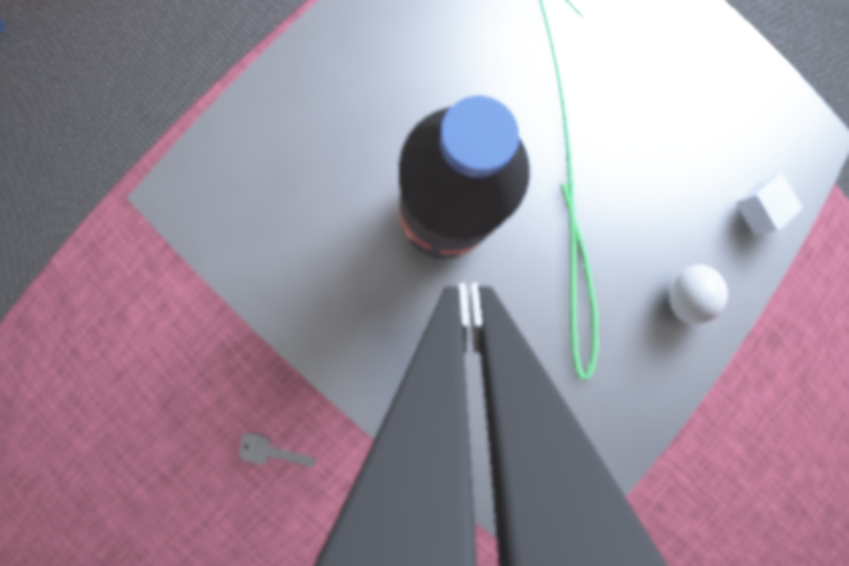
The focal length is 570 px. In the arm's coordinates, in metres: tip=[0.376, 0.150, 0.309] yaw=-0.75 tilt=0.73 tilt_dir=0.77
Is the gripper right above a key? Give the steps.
Key: pixel (265, 451)
Going straight down, the gripper lands at: (425, 306)
Error right in the picture ≈ -0.113 m
Error up in the picture ≈ -0.104 m
Picture right, in the arm's axes = (cos(yaw), sin(yaw)) = (cos(-0.75), sin(-0.75)) = (0.732, -0.682)
Picture up, in the arm's axes = (-sin(yaw), cos(yaw)) = (0.682, 0.732)
Move = error right × picture right + error up × picture up = -0.113 × (0.732, -0.682) + (-0.104) × (0.682, 0.732) = (-0.154, 0.001) m
Goal = tip + move = (0.376, 0.150) + (-0.154, 0.001) = (0.222, 0.151) m
Distance to move = √((-0.154)² + 0.001²) = 0.154 m
Lined up (within 0.02 m)? 0.154 ≥ 0.02, so no
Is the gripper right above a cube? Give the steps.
Cube: pixel (769, 205)
Going straight down, the gripper lands at: (425, 306)
Error right in the picture ≈ 0.260 m
Error up in the picture ≈ 0.066 m
Picture right, in the arm's axes = (cos(yaw), sin(yaw)) = (cos(-0.75), sin(-0.75)) = (0.732, -0.682)
Picture up, in the arm's axes = (-sin(yaw), cos(yaw)) = (0.682, 0.732)
Move = error right × picture right + error up × picture up = 0.260 × (0.732, -0.682) + 0.066 × (0.682, 0.732) = (0.235, -0.129) m
Goal = tip + move = (0.376, 0.150) + (0.235, -0.129) = (0.611, 0.021) m
Distance to move = √(0.235² + (-0.129)²) = 0.268 m
Lined up (within 0.02 m)? 0.268 ≥ 0.02, so no
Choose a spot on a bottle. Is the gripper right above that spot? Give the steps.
Bottle: pixel (453, 193)
Going straight down, the gripper lands at: (425, 306)
Error right in the picture ≈ 0.007 m
Error up in the picture ≈ 0.047 m
Picture right, in the arm's axes = (cos(yaw), sin(yaw)) = (cos(-0.75), sin(-0.75)) = (0.732, -0.682)
Picture up, in the arm's axes = (-sin(yaw), cos(yaw)) = (0.682, 0.732)
Move = error right × picture right + error up × picture up = 0.007 × (0.732, -0.682) + 0.047 × (0.682, 0.732) = (0.037, 0.030) m
Goal = tip + move = (0.376, 0.150) + (0.037, 0.030) = (0.413, 0.180) m
Distance to move = √(0.037² + 0.030²) = 0.048 m
Lined up (within 0.02 m)? 0.048 ≥ 0.02, so no
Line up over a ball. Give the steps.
Ball: pixel (698, 296)
Going straight down, the gripper lands at: (425, 306)
Error right in the picture ≈ 0.185 m
Error up in the picture ≈ 0.001 m
Picture right, in the arm's axes = (cos(yaw), sin(yaw)) = (cos(-0.75), sin(-0.75)) = (0.732, -0.682)
Picture up, in the arm's axes = (-sin(yaw), cos(yaw)) = (0.682, 0.732)
Move = error right × picture right + error up × picture up = 0.185 × (0.732, -0.682) + 0.001 × (0.682, 0.732) = (0.136, -0.125) m
Goal = tip + move = (0.376, 0.150) + (0.136, -0.125) = (0.512, 0.025) m
Distance to move = √(0.136² + (-0.125)²) = 0.185 m
Lined up before moving (within 0.02 m)? 0.185 ≥ 0.02, so no
